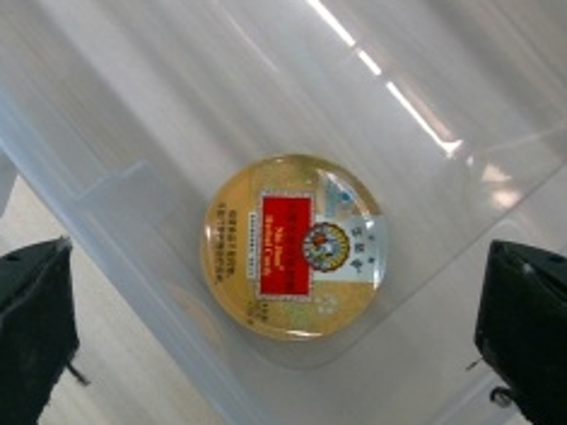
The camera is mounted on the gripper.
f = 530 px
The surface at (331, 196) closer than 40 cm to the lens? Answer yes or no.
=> Yes.
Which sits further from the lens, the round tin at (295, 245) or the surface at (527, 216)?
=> It's the surface at (527, 216).
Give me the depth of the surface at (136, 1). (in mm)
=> About 225 mm.
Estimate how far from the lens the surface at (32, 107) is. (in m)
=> 0.216 m or so.
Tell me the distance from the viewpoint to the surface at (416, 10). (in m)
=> 0.237 m from the camera.
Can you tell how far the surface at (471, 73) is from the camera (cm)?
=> Around 23.7 cm.
